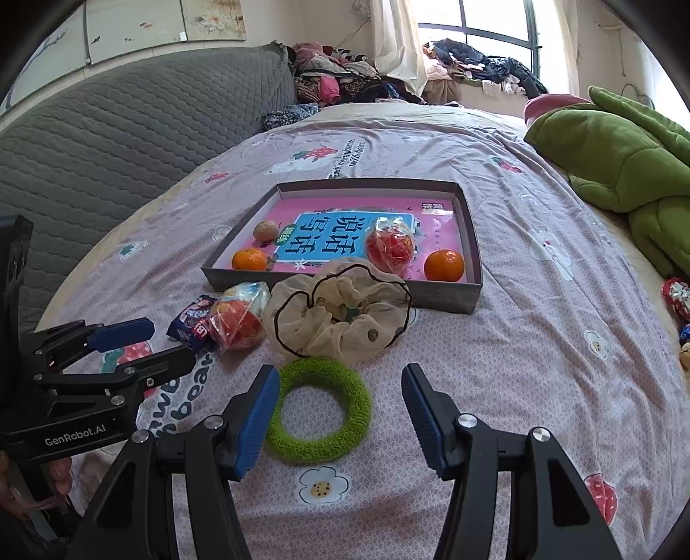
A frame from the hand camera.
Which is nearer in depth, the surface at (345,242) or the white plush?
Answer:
not visible
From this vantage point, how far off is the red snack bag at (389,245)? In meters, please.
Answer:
0.234 m
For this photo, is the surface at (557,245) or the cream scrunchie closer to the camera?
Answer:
the cream scrunchie
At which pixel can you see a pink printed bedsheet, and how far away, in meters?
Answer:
(538,344), 0.184 m
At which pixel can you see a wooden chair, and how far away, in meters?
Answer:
not found
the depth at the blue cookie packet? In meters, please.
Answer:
0.231 m
